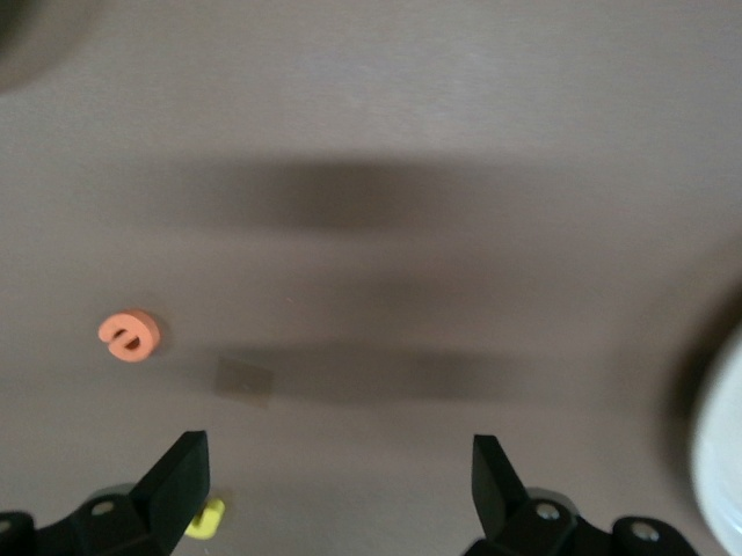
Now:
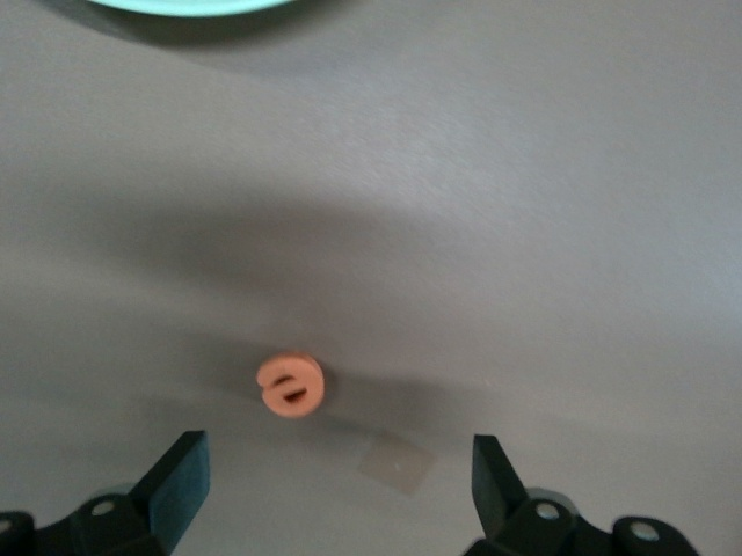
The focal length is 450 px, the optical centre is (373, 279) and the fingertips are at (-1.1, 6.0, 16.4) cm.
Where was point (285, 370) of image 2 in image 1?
[117, 325]
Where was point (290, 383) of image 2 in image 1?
[125, 335]
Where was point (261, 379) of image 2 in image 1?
[102, 334]
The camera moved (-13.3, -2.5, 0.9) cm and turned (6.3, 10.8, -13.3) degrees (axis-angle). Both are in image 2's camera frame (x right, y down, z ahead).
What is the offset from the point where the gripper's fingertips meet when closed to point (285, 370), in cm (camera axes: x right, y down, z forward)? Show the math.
Same point in image 1: (117, 325)
Lens distortion: small
Corrected for the turn = (117, 325) rotated by (-6.3, -10.8, 13.3) degrees = (-24, 305)
Disparity in x = -24 − 285 = -309 px
Pixels from centre = -24 − 373 = -397 px
Depth = (focal length × move right − pixels from centre × move ahead) ÷ disparity = (450 × (-13.3) − (-397) × 0.9) ÷ (-309) = (-5985 − (-357.3)) ÷ (-309) = -5627.7 ÷ (-309) = 18.2 cm
Right of the camera = (x − centre x) × depth ÷ focal length = (285 − 373) × 18.2 ÷ 450 = -3.6 cm
Down from the camera = (y − centre y) × depth ÷ focal length = (370 − 279) × 18.2 ÷ 450 = 3.7 cm
Offset = (right, down, depth) − fingertips = (-3.6, 3.7, 18.2) − (-1.1, 6.0, 16.4) = (-2.5, -2.3, 1.8) cm
Would closing now pinch that exact spot? no
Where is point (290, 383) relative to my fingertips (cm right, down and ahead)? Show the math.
Same point in image 1: (125, 335)
Lens distortion: small
Corrected for the turn = (125, 335) rotated by (-6.3, -10.8, 13.3) degrees = (-18, 318)
Disparity in x = -18 − 290 = -308 px
Pixels from centre = -18 − 373 = -391 px
Depth = (focal length × move right − pixels from centre × move ahead) ÷ disparity = (450 × (-13.3) − (-391) × 0.9) ÷ (-308) = (-5985 − (-351.9)) ÷ (-308) = -5633.1 ÷ (-308) = 18.3 cm
Right of the camera = (x − centre x) × depth ÷ focal length = (290 − 373) × 18.3 ÷ 450 = -3.4 cm
Down from the camera = (y − centre y) × depth ÷ focal length = (383 − 279) × 18.3 ÷ 450 = 4.2 cm
Offset = (right, down, depth) − fingertips = (-3.4, 4.2, 18.3) − (-1.1, 6.0, 16.4) = (-2.3, -1.8, 1.9) cm
Would closing now pinch that exact spot? no
